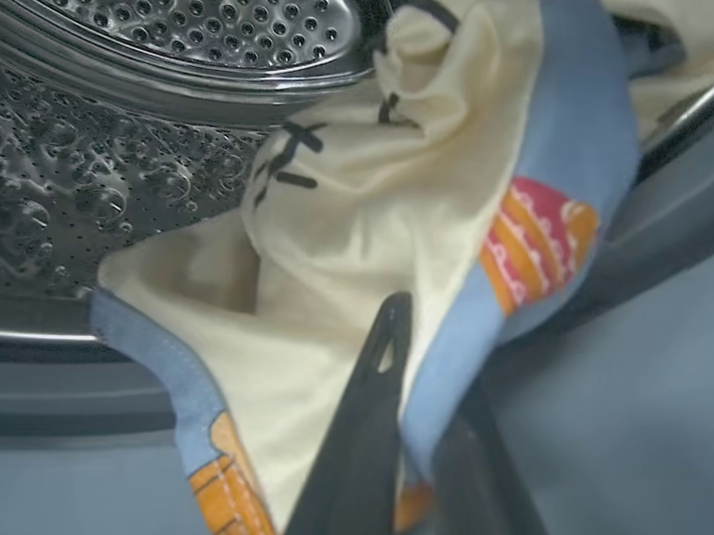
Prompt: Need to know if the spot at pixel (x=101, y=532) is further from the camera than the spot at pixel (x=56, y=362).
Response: No

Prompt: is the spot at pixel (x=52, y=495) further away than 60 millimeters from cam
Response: Yes

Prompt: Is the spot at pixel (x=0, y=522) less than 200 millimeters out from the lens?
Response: Yes

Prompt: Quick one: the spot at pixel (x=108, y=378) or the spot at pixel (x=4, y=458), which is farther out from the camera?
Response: spot at pixel (x=108, y=378)

